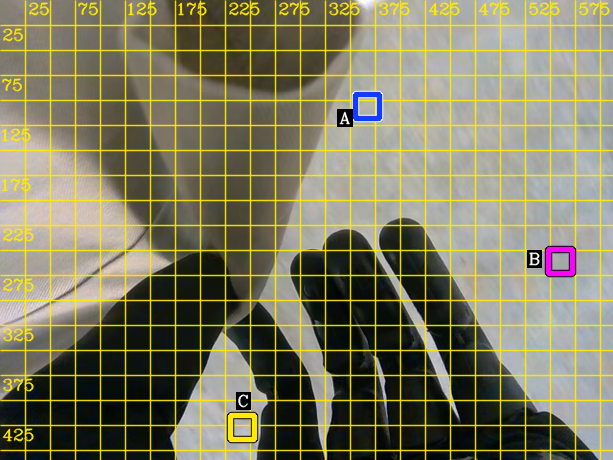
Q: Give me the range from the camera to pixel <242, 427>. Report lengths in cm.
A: 59.3cm
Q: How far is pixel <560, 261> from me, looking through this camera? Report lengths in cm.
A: 48.6cm
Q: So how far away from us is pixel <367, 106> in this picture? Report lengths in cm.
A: 53.2cm
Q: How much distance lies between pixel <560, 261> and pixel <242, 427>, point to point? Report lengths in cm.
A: 52.2cm
